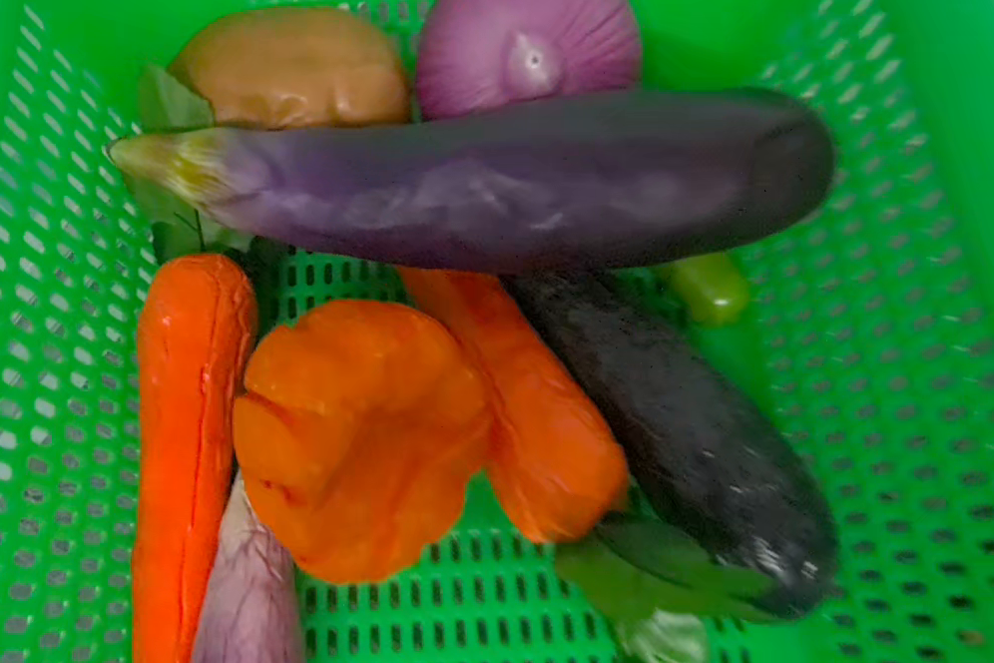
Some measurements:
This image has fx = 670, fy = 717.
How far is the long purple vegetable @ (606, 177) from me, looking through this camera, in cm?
18 centimetres

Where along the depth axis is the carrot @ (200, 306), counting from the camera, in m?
0.20 metres

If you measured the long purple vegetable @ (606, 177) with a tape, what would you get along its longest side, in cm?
18 centimetres

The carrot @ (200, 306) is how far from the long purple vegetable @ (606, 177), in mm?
122 millimetres

